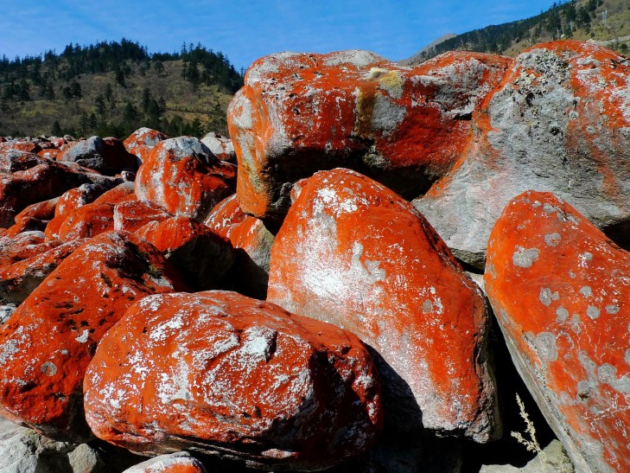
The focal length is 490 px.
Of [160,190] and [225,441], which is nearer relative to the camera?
[225,441]

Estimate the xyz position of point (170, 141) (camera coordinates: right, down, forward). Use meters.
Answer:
(-1.91, -1.26, 6.39)

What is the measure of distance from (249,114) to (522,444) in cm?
325

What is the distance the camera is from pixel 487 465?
2991 mm

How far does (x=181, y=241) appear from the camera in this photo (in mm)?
4029

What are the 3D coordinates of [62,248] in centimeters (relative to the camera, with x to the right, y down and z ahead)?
(-224, 11, 427)

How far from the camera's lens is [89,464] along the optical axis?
9.43 feet

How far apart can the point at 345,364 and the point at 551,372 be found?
1.05 meters

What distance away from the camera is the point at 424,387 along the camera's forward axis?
272cm

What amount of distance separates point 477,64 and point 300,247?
2.15 metres

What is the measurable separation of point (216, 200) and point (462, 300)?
12.3ft

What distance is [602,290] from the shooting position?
8.10ft

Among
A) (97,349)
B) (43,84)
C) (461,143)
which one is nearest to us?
(97,349)

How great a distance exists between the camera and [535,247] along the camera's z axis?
2.79 m

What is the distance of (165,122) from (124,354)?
143 ft

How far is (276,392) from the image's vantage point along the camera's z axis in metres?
2.19

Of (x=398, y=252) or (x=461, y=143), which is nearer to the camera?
(x=398, y=252)

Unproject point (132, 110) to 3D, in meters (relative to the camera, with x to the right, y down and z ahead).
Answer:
(-17.61, -12.18, 46.59)

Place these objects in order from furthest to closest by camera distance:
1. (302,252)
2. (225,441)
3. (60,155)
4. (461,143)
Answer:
1. (60,155)
2. (461,143)
3. (302,252)
4. (225,441)

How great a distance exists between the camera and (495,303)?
9.56 ft

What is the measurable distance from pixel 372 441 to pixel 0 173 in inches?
331

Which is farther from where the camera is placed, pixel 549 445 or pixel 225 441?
pixel 549 445

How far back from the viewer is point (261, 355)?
2.24 metres
